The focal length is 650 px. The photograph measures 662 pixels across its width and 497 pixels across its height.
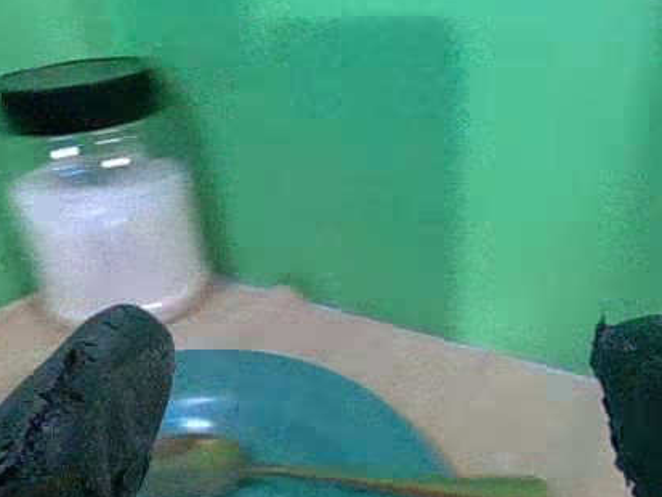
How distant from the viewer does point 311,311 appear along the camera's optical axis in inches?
15.16

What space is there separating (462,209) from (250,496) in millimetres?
167

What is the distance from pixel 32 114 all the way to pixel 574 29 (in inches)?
10.48

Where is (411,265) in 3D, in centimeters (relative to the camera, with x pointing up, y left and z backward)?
(-0.9, -4.3, -34.6)

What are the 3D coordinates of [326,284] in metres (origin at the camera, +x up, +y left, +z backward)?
(-0.022, 0.002, -0.384)

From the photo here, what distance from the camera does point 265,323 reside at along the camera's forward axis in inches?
14.88

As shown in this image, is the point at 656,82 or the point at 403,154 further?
the point at 403,154

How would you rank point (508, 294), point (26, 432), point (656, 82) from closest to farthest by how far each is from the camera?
point (26, 432), point (656, 82), point (508, 294)

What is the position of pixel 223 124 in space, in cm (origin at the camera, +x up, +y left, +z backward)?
(7.1, 6.2, -38.2)

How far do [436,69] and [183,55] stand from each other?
6.13 inches

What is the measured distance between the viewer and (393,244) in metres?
0.348

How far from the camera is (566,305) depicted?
30.6 cm

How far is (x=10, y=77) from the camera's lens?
0.383 meters

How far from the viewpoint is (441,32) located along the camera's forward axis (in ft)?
0.977

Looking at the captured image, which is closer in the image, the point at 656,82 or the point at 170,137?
the point at 656,82

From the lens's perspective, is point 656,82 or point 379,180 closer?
point 656,82

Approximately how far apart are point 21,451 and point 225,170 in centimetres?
33.9

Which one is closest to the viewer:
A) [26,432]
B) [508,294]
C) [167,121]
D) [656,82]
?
[26,432]

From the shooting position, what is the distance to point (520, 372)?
31.6cm

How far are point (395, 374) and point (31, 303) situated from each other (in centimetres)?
24.7

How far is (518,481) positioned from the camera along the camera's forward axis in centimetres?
24.5

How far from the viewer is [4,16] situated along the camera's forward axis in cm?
41.4
